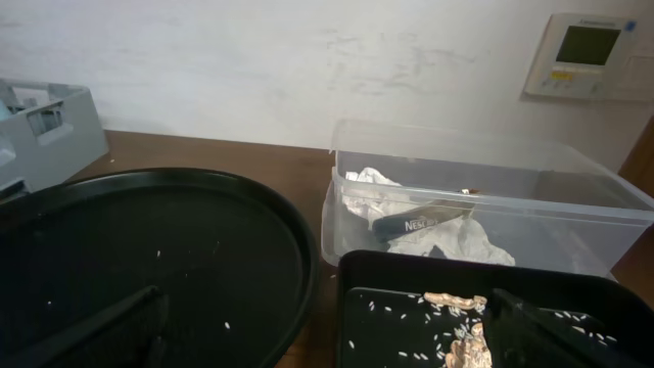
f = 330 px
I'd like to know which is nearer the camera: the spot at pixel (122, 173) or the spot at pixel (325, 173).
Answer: spot at pixel (122, 173)
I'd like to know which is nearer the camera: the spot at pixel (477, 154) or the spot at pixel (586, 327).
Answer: spot at pixel (586, 327)
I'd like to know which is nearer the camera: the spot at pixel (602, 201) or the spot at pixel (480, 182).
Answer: spot at pixel (602, 201)
